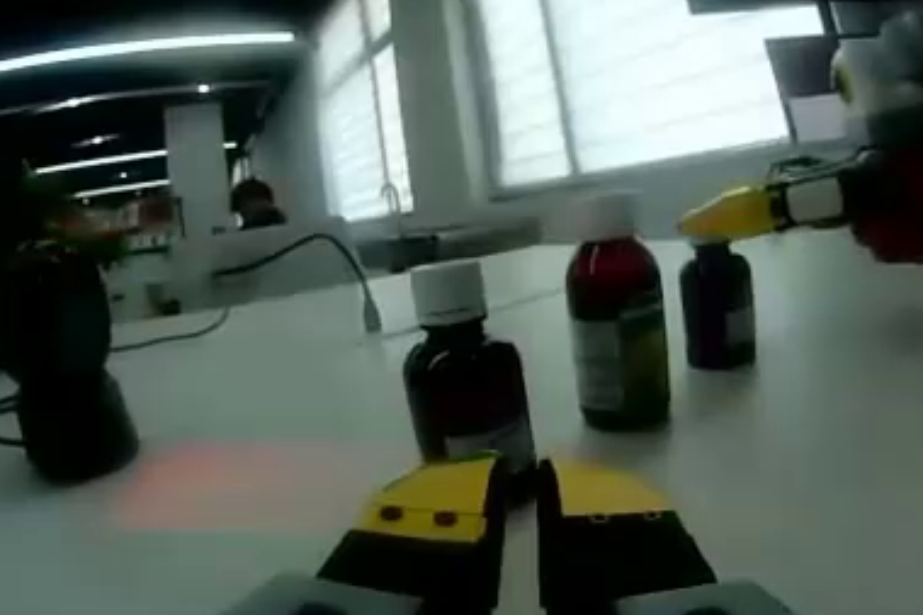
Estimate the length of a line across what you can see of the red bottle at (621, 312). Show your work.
Physical size ≈ 4.6 cm
Endpoints: (570, 319), (664, 307)
Apparent size = √((664 − 570)² + (319 − 307)²) = 95 px
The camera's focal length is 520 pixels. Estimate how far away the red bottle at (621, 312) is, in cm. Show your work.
Distance = focal length × physical size / apparent size = 520 × 4.6 / 95 = 25.2 cm
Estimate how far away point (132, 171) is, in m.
4.14
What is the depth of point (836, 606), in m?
0.09
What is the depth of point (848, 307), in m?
0.34
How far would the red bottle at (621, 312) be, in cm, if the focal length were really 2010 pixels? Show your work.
Distance = focal length × physical size / apparent size = 2010 × 4.6 / 95 = 97.3 cm
